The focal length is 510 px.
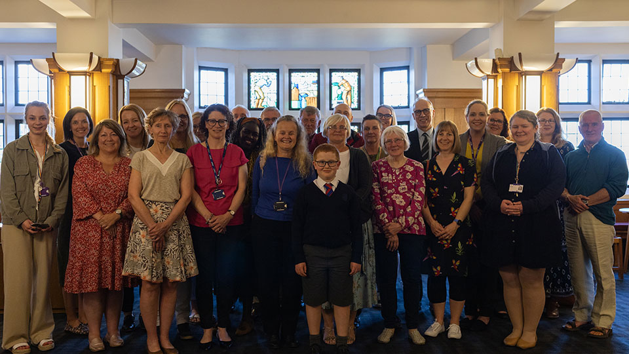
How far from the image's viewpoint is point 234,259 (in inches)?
136

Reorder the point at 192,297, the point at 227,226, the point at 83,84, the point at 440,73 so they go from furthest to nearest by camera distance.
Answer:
1. the point at 440,73
2. the point at 83,84
3. the point at 192,297
4. the point at 227,226

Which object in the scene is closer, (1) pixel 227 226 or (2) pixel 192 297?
(1) pixel 227 226

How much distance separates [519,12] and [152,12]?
15.4 feet

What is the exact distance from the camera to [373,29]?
27.0ft

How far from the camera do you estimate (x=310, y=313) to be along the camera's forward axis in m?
3.37

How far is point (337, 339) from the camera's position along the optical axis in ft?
11.0

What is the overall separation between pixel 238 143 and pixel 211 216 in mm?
736

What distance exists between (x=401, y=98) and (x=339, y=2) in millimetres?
4324

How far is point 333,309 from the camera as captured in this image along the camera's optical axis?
355 cm

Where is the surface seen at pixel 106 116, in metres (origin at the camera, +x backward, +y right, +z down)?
(-6.30, -2.56, -0.75)

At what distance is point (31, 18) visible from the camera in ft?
21.7

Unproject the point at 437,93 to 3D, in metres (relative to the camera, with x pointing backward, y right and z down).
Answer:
(-9.38, 2.25, -1.53)

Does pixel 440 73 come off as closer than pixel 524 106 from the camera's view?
No

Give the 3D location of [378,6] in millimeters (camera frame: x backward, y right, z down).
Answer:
(-6660, 830, -2210)

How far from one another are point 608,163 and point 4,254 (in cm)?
433

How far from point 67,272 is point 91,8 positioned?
4225mm

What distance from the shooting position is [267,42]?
941cm

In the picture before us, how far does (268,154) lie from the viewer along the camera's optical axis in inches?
137

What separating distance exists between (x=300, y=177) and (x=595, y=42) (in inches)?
358

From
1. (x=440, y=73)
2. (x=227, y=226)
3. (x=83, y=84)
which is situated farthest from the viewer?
(x=440, y=73)

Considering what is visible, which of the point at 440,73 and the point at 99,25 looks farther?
the point at 440,73

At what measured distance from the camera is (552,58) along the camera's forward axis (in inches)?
245
